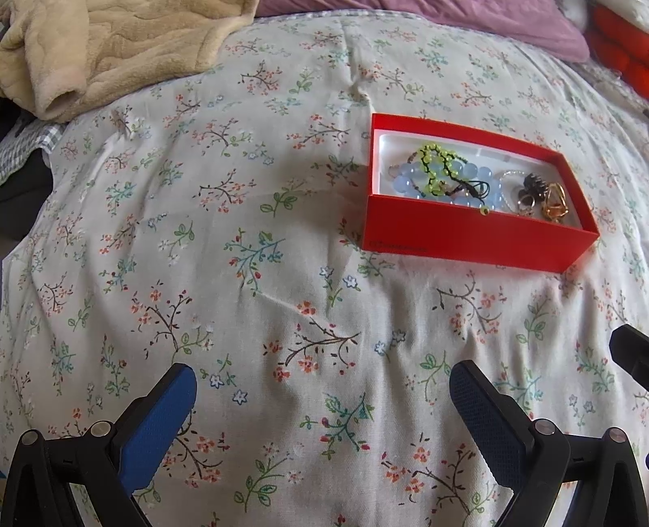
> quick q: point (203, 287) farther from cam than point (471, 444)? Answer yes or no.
yes
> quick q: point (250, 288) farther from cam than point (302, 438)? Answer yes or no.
yes
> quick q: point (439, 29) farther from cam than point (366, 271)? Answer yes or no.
yes
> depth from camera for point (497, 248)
18.2 cm
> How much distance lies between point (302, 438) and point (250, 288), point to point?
10.4 cm
